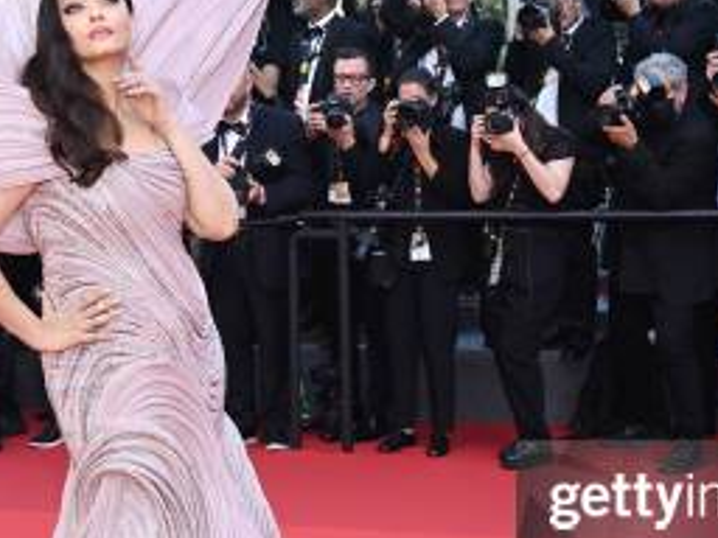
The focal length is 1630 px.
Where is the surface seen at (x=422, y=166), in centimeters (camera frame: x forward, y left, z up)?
(649, -25, 41)

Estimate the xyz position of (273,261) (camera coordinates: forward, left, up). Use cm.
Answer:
(691, 36, 3)

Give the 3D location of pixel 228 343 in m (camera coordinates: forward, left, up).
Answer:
(7.02, 0.56, -0.32)

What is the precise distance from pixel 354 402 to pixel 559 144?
149cm

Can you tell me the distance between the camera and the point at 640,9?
6.71 meters

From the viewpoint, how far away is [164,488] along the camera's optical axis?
2983mm

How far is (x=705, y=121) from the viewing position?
19.9 ft

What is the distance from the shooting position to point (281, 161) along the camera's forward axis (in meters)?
6.82

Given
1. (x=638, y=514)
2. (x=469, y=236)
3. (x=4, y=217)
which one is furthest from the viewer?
(x=469, y=236)

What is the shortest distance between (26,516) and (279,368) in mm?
1533

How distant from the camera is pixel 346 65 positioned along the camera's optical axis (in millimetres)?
6749

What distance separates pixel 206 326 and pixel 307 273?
397cm

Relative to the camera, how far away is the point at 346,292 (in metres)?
6.71

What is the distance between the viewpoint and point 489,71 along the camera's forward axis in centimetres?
692

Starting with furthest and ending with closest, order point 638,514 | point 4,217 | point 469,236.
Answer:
point 469,236 > point 638,514 > point 4,217

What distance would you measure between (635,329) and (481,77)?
1.25 meters

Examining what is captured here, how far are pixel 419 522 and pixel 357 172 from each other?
181 cm

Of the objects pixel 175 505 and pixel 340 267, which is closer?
pixel 175 505

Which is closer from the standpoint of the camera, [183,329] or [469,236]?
[183,329]

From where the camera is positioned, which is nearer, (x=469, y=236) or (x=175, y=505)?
(x=175, y=505)

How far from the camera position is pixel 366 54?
6.82 m

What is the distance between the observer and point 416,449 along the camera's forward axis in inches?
264

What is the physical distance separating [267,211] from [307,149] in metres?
0.34
